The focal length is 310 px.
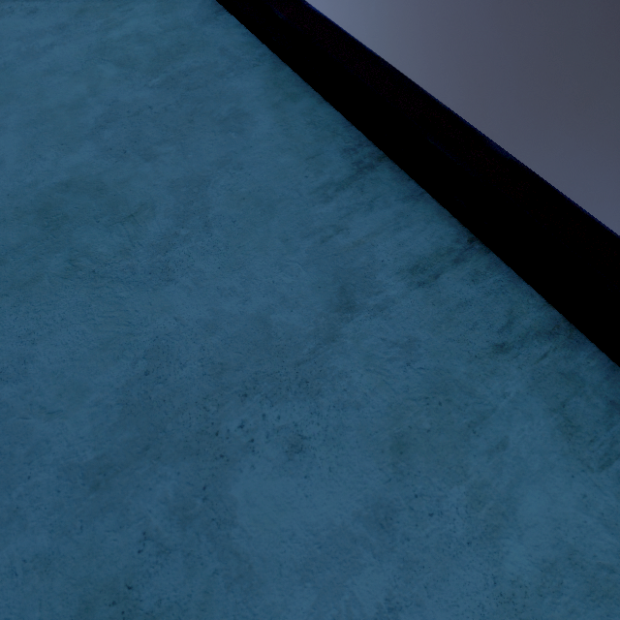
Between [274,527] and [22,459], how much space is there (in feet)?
2.11

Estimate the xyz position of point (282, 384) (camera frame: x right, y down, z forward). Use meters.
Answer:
(-0.07, 0.20, 0.83)

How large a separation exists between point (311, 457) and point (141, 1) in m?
2.36

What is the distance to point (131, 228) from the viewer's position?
1043 mm

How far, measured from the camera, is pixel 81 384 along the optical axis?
836mm

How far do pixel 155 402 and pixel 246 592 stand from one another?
1.55ft

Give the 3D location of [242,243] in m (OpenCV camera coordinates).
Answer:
(-0.22, -0.22, 1.01)

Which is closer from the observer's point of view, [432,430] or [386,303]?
[432,430]

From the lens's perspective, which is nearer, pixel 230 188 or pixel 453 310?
pixel 453 310

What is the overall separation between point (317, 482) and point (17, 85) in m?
2.01

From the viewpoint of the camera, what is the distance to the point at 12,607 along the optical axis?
0.65 metres

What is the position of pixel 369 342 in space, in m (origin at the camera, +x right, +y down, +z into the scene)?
(0.17, 0.09, 0.87)

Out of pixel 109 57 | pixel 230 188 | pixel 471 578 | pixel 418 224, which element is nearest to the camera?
pixel 471 578

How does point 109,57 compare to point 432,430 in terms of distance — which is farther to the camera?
point 109,57

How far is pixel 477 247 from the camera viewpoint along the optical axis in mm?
995

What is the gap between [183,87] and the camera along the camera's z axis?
1344 mm

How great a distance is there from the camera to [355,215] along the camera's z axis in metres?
1.05

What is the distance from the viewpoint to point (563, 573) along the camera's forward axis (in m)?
0.66

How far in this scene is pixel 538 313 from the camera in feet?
2.96

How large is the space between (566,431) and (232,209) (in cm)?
115

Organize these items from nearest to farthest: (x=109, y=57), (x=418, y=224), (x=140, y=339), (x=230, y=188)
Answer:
(x=140, y=339), (x=418, y=224), (x=230, y=188), (x=109, y=57)

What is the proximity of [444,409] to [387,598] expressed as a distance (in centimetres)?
42

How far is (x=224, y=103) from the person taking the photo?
1298 mm
